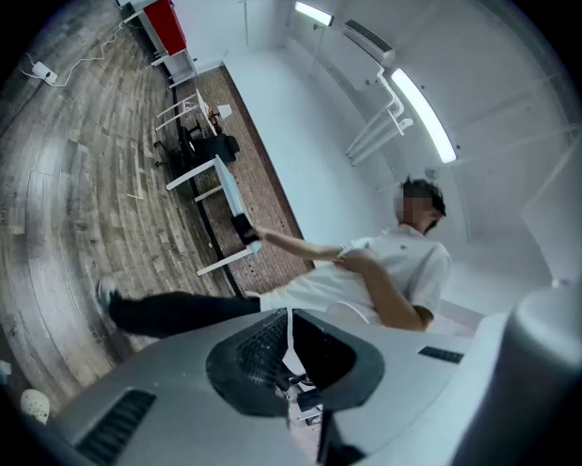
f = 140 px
Of the surface at column 214, row 151 and the surface at column 334, row 176, the camera is farther from the surface at column 334, row 176.
The z-distance from the camera to the surface at column 320, row 210 is 2.4m.
The surface at column 222, row 204 sits 2.3m from the camera.
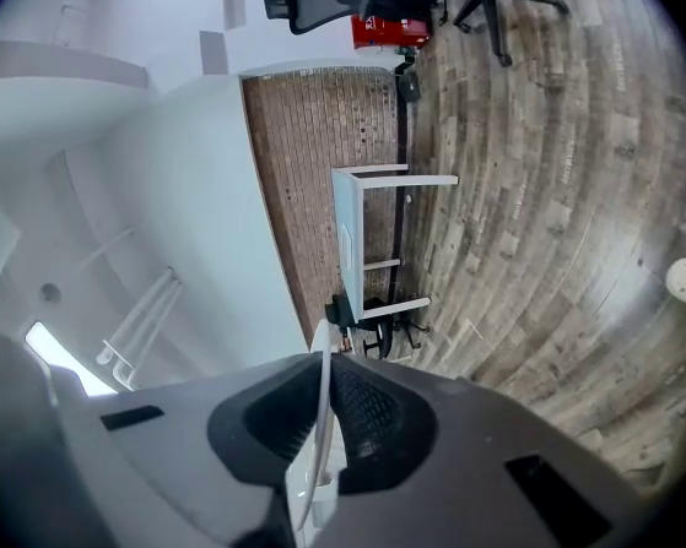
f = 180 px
Of the surface at column 196, row 227 and the surface at column 200, row 354, the camera is farther from the surface at column 200, row 354.
The z-distance from the camera to the surface at column 277, row 327 is 2.7m.
The surface at column 349, row 216 sits 1.2m from the camera.
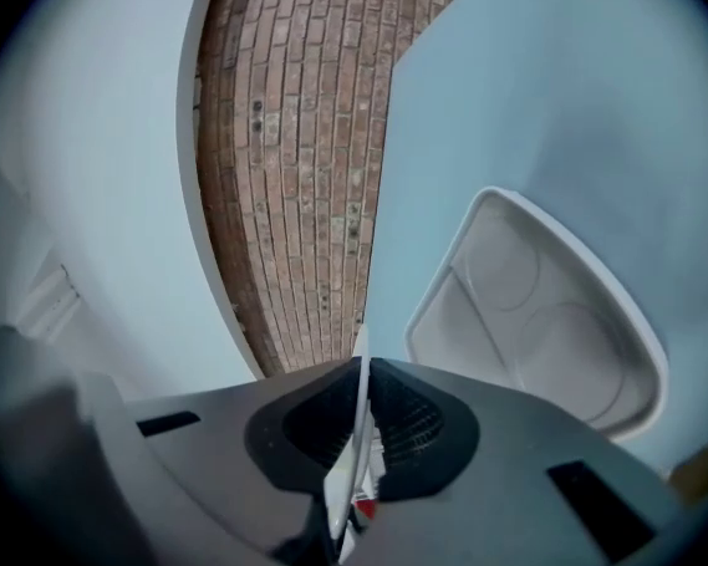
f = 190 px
Of the surface at column 373, row 343 and the surface at column 352, row 315, the camera is farther from the surface at column 352, row 315.
The z-distance from the camera to the surface at column 382, row 259 is 0.7m.
The surface at column 271, row 171 sits 0.6m from the camera.
